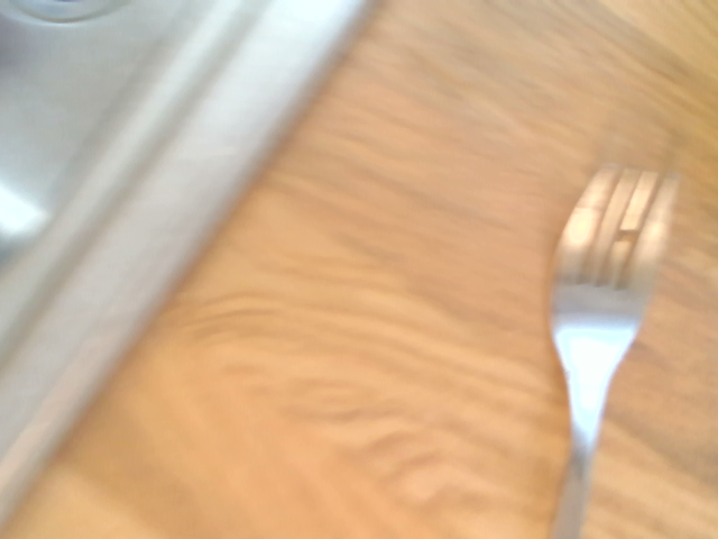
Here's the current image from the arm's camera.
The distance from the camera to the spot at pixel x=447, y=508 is 23 cm.
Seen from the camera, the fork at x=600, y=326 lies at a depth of 22 cm.
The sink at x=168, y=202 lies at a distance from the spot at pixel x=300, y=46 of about 6 cm.
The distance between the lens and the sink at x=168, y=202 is 21 cm.
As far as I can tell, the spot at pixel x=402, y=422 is 22 cm from the camera.
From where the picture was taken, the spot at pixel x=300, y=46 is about 21 cm away.
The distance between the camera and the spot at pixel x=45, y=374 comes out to 21 cm.
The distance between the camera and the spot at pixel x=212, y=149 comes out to 21 cm.
